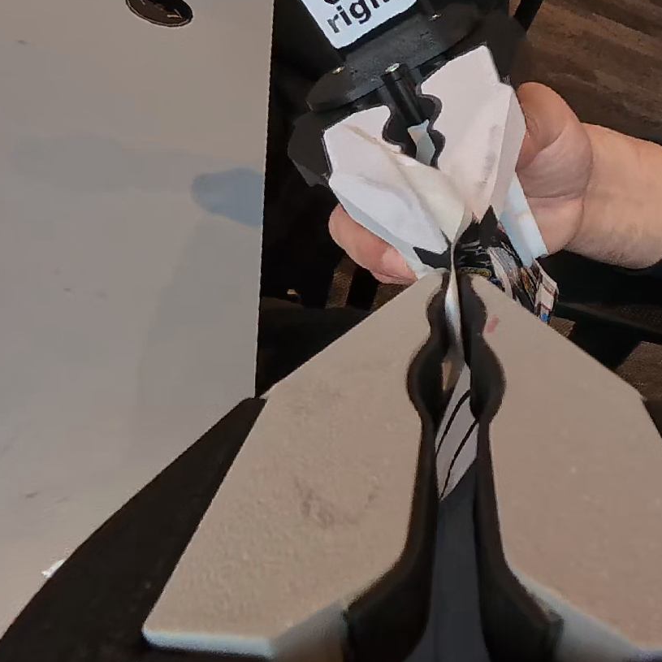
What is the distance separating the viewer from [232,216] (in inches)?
12.85

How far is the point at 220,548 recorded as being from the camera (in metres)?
0.077

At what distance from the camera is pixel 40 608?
0.244 feet

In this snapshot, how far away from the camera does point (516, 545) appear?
2.78 inches

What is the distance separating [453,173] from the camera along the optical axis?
162mm

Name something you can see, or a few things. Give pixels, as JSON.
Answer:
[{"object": "thin glossy printed sheet", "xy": [456, 439]}]
